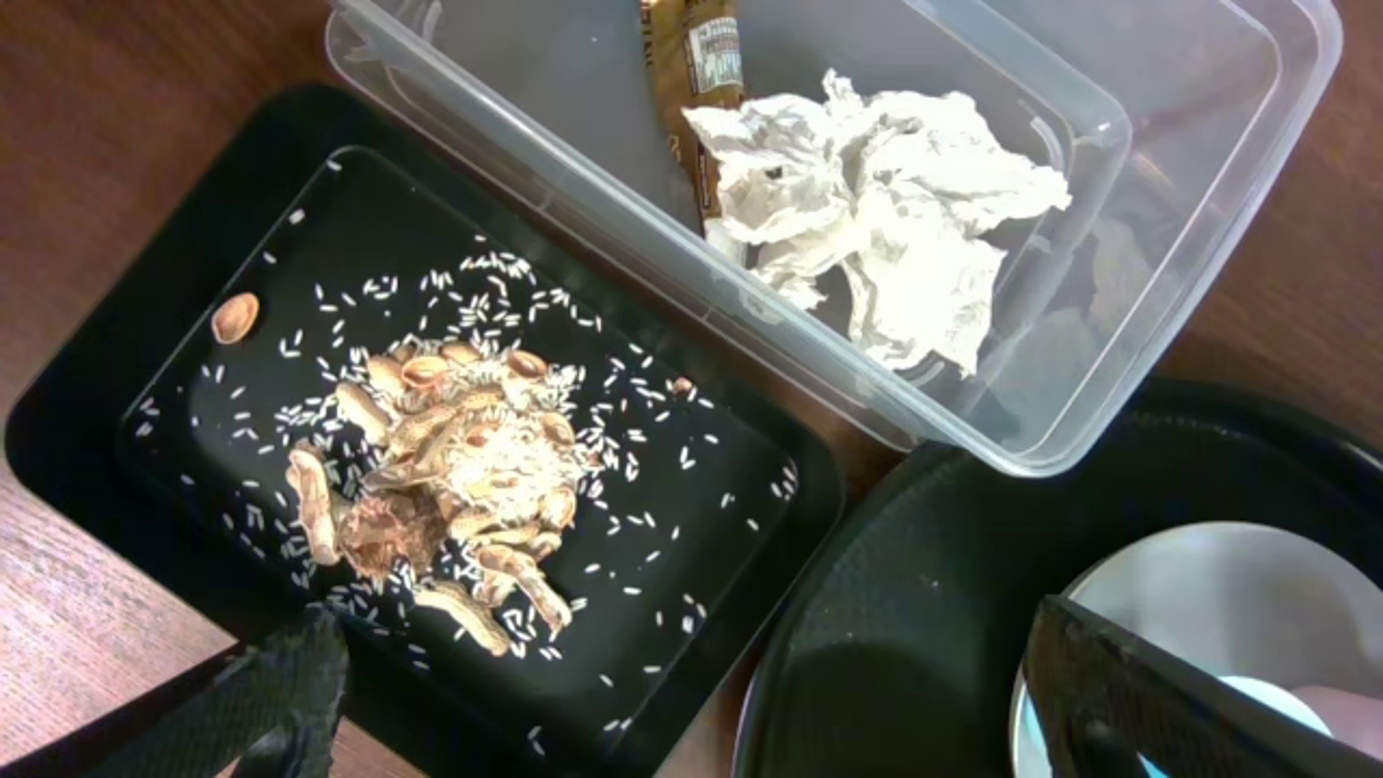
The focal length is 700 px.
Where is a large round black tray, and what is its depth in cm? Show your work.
Location: (908, 627)
Opposite edges: (742, 726), (1330, 423)
Size in the image = sqrt((1330 - 742)**2 + (726 - 423)**2) = 661 px
Real size ~ 29.2 cm
Distance = focal length * real size / size in the image = 700 * 29.2 / 661 = 30.9 cm
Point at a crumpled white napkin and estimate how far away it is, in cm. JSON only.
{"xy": [887, 195], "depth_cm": 28.5}
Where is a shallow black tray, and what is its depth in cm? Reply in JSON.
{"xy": [130, 370], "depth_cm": 28.2}
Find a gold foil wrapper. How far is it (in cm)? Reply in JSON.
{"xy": [696, 63], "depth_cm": 28.6}
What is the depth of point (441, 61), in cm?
21.1
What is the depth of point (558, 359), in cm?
30.2
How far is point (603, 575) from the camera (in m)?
0.299
